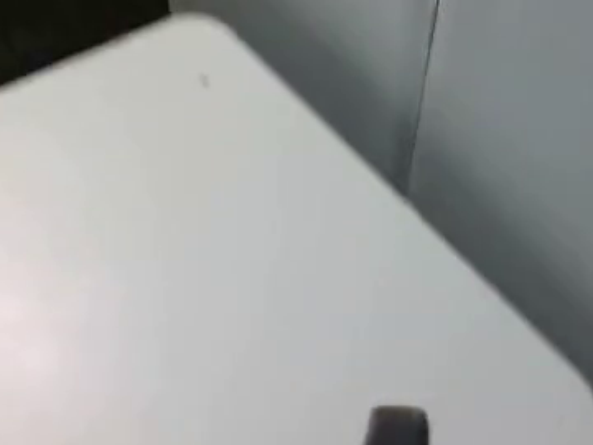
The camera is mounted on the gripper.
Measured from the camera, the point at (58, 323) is 707 mm away.
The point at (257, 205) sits 784 mm from the camera.
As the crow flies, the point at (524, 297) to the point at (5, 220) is 402 mm.
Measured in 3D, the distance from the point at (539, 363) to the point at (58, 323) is 337 mm.
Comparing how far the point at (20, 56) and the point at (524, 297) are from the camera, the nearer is the point at (524, 297).
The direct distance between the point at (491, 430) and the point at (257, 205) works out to 250 mm.
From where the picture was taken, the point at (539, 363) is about 705 mm away.
